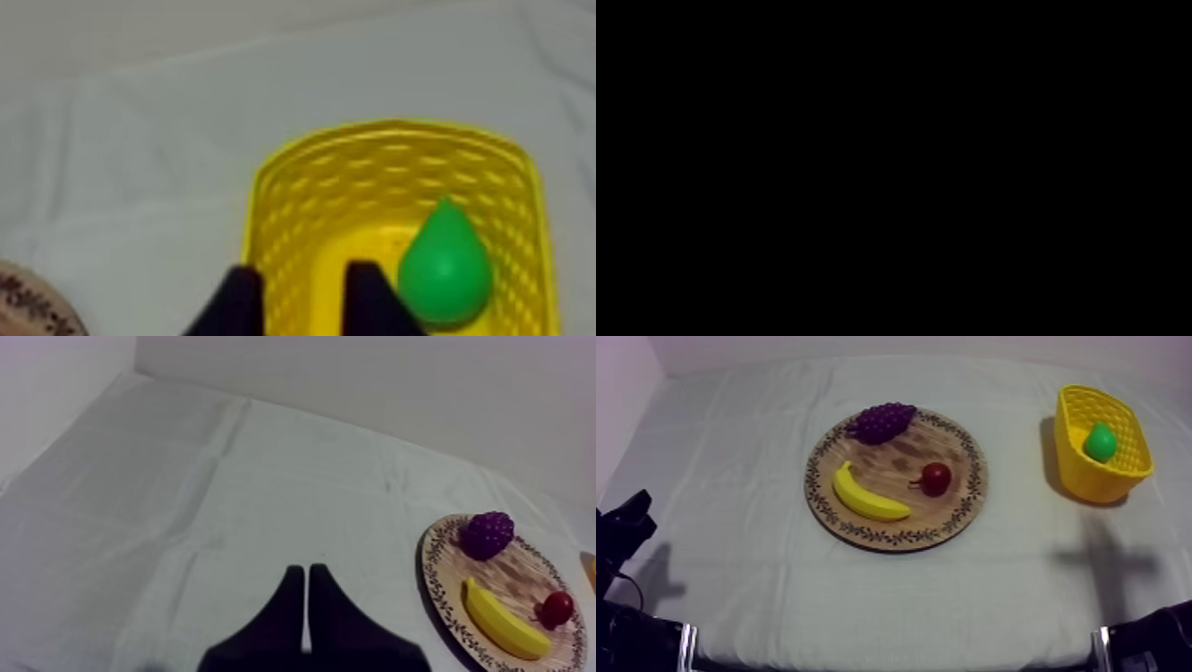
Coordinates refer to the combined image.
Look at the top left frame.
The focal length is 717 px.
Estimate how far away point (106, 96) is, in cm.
65.9
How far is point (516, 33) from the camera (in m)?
0.647
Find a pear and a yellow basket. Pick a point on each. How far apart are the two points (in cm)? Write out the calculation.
Pear: at (444, 268), depth ≈ 44.3 cm
Yellow basket: at (529, 272), depth ≈ 41.1 cm
Difference across the image ≈ 4.7 cm
Depth difference = 44.3 − 41.1 = 3.2 cm
Straight-line distance = √(difference across the image² + depth difference²) = √(4.7² + 3.2²) = 5.7 cm
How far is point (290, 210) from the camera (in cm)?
47.6
